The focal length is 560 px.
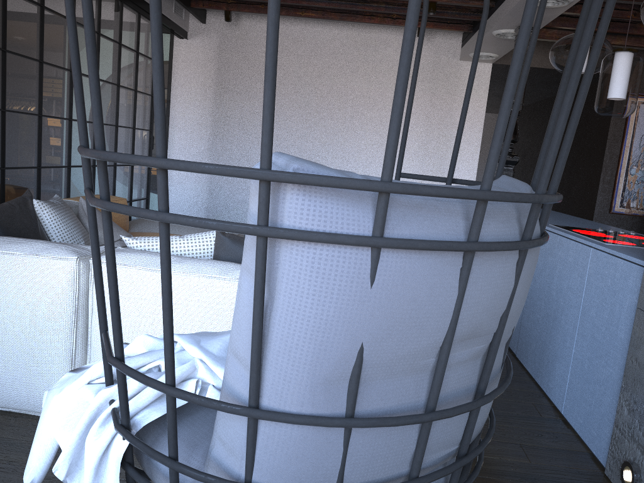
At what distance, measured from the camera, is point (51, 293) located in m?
2.07

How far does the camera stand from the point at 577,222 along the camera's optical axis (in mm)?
3648

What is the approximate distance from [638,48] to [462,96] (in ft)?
6.84

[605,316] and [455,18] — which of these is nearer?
[605,316]

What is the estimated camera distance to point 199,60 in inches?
276

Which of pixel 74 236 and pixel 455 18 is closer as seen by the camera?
pixel 74 236

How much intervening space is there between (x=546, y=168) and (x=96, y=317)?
5.98 ft

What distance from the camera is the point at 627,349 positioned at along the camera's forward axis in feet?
6.93

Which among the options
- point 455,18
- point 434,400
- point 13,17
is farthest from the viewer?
point 455,18

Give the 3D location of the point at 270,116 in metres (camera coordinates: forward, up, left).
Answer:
(0.54, 0.12, 0.05)

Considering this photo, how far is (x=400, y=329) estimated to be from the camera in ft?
2.03

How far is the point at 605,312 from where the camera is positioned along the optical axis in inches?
91.2

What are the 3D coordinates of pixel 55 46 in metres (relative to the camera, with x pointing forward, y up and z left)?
(4.13, 1.47, 1.97)

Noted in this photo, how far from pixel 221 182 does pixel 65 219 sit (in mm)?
4212

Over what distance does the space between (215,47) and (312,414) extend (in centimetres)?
700

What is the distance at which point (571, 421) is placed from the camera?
254 centimetres

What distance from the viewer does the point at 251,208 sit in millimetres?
612

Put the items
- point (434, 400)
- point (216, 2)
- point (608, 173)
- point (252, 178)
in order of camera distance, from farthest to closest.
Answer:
point (608, 173)
point (216, 2)
point (434, 400)
point (252, 178)

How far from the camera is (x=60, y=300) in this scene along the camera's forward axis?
208 centimetres

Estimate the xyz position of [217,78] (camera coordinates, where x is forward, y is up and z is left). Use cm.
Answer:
(702, 209, 132)

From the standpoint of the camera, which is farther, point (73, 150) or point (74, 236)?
point (73, 150)

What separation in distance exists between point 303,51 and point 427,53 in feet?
5.01

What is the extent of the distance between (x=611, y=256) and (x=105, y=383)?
2.14m
